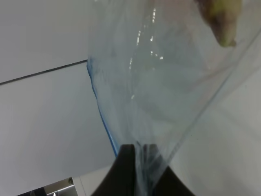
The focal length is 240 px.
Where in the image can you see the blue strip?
(102,119)

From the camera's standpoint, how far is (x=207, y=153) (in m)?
0.35
